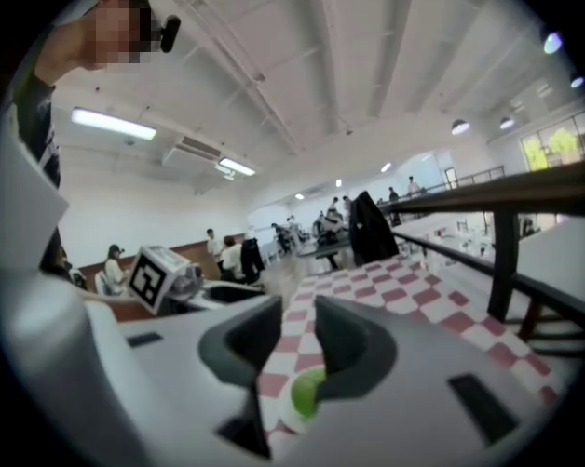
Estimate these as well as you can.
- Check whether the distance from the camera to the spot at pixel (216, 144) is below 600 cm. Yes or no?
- yes
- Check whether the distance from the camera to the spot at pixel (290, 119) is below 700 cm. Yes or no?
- yes
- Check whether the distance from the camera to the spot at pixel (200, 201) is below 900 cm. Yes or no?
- yes
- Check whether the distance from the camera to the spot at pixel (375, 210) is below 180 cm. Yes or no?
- yes
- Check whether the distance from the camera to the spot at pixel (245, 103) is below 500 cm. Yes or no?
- yes
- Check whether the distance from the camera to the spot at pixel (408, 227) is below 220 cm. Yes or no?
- no
